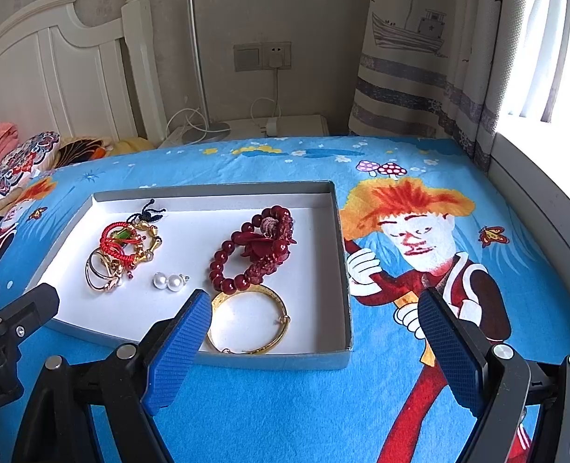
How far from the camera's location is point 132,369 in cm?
6.7

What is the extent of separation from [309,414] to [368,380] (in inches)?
1.73

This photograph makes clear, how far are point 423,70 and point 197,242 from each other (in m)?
0.523

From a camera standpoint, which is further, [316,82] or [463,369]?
[316,82]

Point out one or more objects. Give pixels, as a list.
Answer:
- plain gold bangle [249,322]
- dark red bead bracelet [254,254]

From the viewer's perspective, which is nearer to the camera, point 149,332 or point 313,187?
point 149,332

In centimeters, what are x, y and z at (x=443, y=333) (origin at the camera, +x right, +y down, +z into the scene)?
(5.2, 3.5, 8.1)

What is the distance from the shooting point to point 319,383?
165 mm

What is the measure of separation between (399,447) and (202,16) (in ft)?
3.242

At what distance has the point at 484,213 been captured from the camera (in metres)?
0.266

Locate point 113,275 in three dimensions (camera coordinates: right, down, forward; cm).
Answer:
(-15.4, 4.0, 22.3)

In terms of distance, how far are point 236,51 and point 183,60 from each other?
0.574ft

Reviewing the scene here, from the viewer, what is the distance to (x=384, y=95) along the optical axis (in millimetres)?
519

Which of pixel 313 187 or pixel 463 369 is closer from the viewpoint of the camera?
pixel 463 369

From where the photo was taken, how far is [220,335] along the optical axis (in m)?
0.192

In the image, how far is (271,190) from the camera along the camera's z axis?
280mm

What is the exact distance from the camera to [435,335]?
88 mm

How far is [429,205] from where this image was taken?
0.928 feet
